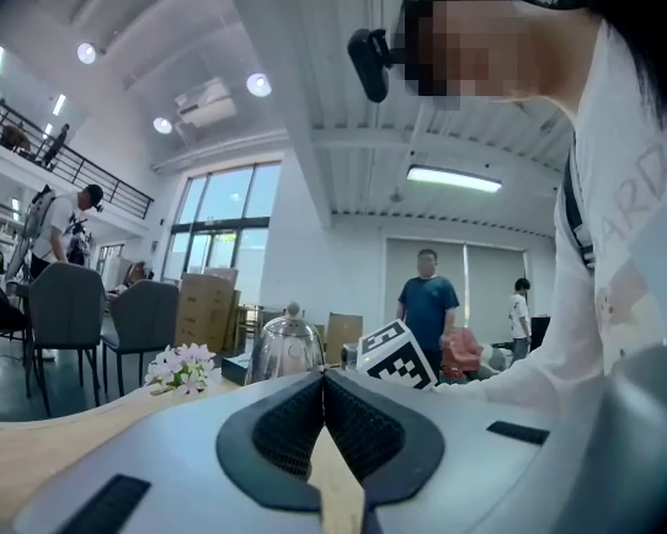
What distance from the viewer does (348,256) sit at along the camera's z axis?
138.66 inches

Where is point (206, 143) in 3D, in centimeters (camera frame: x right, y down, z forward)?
(-326.8, -335.4, 378.5)

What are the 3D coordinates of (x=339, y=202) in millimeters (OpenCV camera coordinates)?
(112, -1195, 3360)

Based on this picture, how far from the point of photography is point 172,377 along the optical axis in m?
0.304

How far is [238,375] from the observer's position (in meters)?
0.600

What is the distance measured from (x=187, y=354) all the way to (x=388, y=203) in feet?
11.598

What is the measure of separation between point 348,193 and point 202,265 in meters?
3.653

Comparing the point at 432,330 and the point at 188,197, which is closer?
the point at 432,330

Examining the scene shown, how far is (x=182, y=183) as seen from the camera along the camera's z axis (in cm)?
413.4

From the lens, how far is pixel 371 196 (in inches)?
122.25

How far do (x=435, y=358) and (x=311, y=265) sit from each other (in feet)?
8.253

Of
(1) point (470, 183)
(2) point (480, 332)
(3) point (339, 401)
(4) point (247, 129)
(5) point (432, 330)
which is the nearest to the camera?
(3) point (339, 401)

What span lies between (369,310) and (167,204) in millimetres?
5941

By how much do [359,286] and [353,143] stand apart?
2.345 meters

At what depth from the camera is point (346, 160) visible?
91.33 inches

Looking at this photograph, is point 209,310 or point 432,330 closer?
point 432,330

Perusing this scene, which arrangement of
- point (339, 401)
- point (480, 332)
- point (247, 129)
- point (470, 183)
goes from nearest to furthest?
point (339, 401)
point (470, 183)
point (480, 332)
point (247, 129)

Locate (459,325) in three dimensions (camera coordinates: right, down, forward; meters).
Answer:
(2.589, 1.150, 3.340)

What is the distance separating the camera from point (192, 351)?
39.8 cm

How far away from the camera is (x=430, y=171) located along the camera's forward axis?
6.074ft

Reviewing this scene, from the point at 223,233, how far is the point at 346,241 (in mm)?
2863

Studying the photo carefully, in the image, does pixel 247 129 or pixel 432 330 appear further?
pixel 247 129

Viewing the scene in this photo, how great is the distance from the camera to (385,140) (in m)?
1.739
